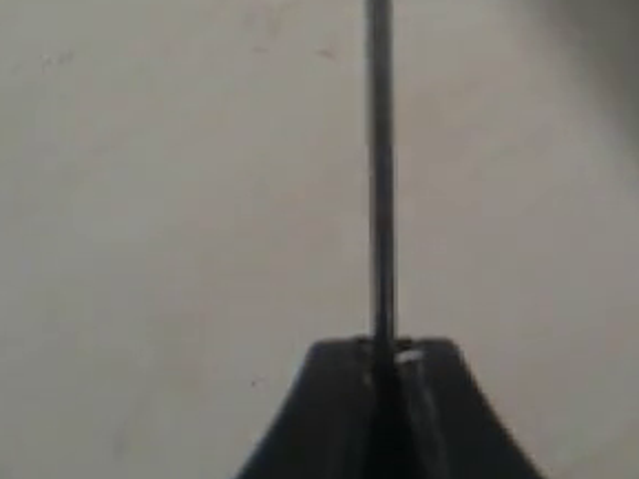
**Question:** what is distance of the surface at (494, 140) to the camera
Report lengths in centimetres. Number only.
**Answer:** 21.6

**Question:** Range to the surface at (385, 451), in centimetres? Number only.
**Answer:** 10.8

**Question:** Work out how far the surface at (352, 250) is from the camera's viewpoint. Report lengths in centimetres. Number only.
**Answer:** 22.7

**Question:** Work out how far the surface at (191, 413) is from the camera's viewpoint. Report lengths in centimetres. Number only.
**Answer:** 24.3

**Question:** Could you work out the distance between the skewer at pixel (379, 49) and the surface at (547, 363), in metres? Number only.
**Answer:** 0.073

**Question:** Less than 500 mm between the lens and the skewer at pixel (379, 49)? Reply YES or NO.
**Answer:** YES

